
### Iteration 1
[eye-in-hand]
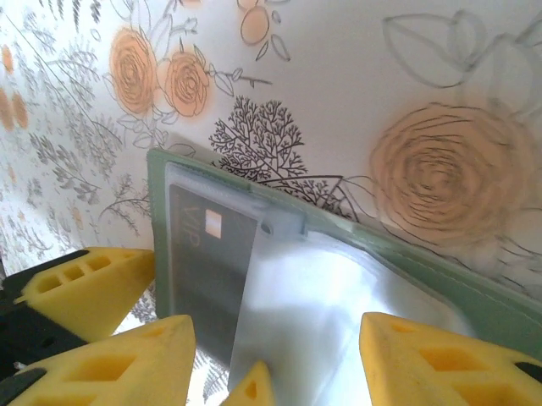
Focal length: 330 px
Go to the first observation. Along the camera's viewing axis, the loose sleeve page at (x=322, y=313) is 0.12 meters out.

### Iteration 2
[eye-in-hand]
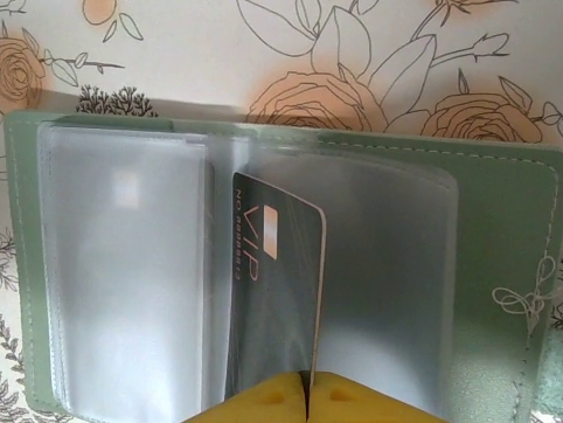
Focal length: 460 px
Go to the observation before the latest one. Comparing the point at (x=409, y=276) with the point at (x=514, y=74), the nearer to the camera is the point at (x=514, y=74).

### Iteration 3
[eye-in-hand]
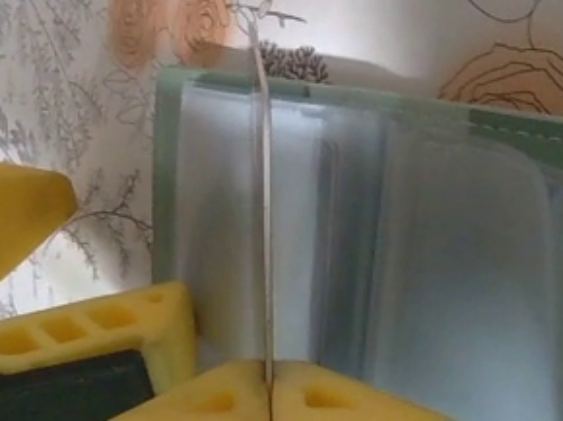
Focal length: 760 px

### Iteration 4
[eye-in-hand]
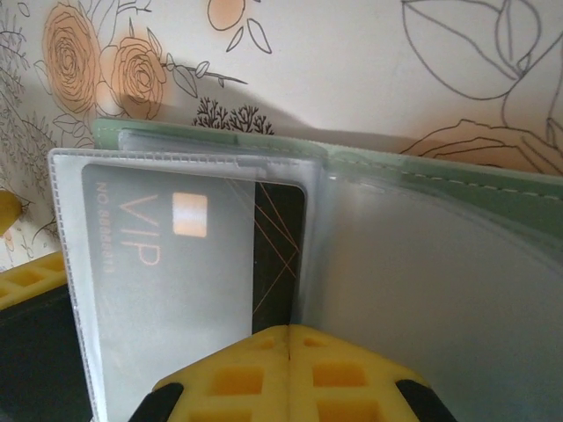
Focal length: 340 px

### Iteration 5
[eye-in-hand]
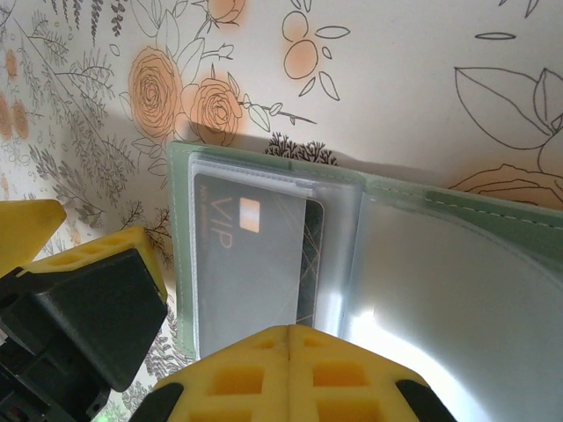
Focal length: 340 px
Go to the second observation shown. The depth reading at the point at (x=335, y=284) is 0.11 meters.
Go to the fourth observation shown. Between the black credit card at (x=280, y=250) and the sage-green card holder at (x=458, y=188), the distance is 0.04 meters.

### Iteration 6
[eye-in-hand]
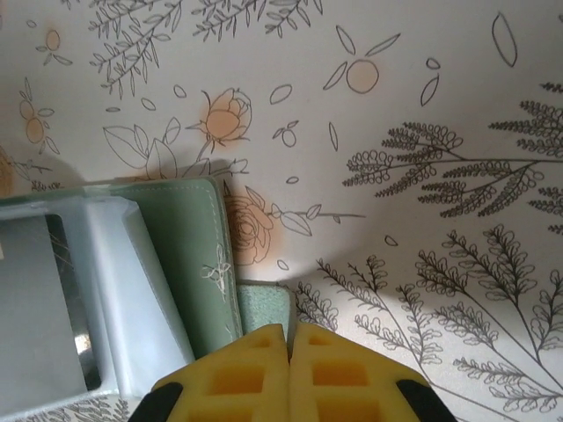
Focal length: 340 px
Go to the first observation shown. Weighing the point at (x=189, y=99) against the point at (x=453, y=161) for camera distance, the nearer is the point at (x=453, y=161).
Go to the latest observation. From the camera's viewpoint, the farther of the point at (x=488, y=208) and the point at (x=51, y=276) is the point at (x=51, y=276).
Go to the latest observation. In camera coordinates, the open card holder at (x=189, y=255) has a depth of 0.13 meters.
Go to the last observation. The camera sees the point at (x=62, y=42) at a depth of 0.14 meters.
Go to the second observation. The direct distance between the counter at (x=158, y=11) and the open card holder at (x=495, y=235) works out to 0.11 meters.
